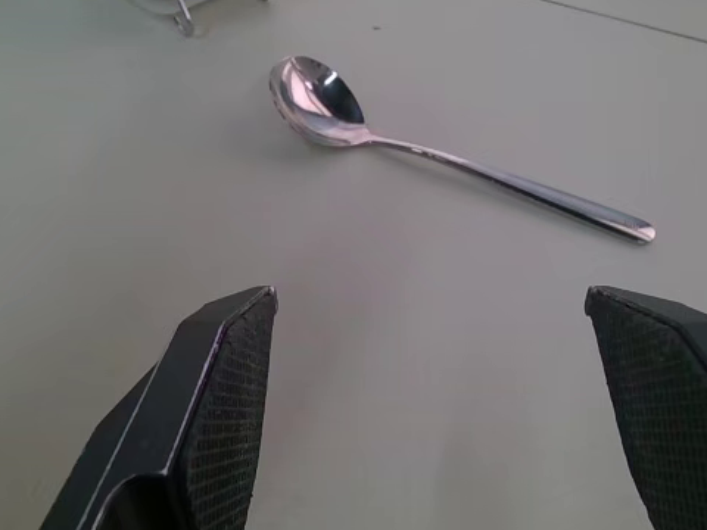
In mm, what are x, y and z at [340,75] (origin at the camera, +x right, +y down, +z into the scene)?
(-6, -93, 285)

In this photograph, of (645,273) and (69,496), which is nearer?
(69,496)

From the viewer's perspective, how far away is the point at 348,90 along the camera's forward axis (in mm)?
264

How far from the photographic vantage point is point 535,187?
236mm

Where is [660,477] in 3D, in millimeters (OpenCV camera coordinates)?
(41, 29, 78)

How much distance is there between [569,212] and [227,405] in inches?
7.63

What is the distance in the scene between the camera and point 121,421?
0.063 meters

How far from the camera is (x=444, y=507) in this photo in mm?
145

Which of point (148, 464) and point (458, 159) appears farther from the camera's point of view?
point (458, 159)

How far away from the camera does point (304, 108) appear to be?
255 millimetres

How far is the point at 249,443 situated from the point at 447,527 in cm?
8.2

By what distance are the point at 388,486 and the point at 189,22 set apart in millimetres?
263

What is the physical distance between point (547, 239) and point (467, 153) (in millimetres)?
54

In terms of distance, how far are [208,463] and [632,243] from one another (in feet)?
0.671

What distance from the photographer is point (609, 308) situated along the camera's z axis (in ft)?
0.310

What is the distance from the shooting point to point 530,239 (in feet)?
0.735

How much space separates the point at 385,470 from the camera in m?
0.154

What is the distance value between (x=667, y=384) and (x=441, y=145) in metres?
0.193

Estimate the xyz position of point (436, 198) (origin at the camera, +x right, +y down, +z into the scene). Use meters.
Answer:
(0.034, -0.027, 0.237)

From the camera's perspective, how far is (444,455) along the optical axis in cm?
15.5
